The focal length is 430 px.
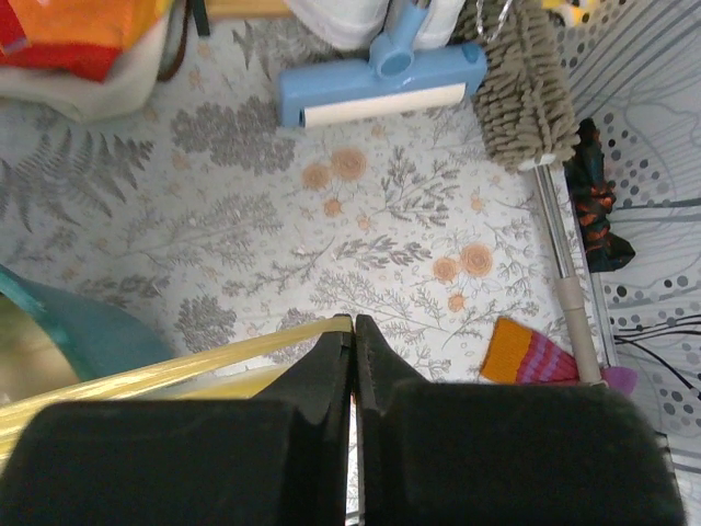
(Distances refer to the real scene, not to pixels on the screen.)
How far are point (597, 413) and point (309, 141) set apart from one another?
46.3cm

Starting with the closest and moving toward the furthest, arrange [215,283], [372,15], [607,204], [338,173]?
1. [372,15]
2. [215,283]
3. [338,173]
4. [607,204]

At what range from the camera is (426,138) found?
0.494 metres

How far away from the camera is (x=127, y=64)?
1.322ft

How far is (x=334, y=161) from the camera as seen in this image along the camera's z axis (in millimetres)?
469

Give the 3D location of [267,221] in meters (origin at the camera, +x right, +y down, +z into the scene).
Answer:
(-0.088, -0.049, 0.447)

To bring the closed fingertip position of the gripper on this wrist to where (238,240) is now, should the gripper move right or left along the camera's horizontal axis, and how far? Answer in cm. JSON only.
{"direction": "left", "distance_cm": 11.7}

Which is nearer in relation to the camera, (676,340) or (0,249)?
(0,249)

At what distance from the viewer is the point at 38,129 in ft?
1.362

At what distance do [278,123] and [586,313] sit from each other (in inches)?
15.78

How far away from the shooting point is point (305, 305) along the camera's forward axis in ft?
1.452

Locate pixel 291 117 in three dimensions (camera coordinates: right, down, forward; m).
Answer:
(-0.061, -0.153, 0.430)

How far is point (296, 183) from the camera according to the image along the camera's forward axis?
18.03 inches

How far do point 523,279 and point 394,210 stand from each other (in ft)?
0.561

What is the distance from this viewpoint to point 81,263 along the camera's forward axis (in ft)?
1.338

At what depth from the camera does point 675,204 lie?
461 mm

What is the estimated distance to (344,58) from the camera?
48.0 centimetres

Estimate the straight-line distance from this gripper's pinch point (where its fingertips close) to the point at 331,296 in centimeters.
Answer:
30.1

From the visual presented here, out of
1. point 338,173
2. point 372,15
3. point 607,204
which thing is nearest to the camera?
point 372,15

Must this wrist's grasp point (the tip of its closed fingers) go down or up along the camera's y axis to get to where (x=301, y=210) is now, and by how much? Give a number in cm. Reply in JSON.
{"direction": "up", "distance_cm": 8.0}

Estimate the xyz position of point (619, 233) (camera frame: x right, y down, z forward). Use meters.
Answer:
(0.341, -0.045, 0.537)

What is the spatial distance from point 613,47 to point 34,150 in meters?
0.659

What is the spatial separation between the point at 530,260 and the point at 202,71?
16.73 inches

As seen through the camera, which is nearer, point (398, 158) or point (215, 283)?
point (215, 283)

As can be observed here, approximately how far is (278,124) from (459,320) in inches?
11.51

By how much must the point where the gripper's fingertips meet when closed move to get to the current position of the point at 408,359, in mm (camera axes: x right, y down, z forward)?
(60, 79, 306)
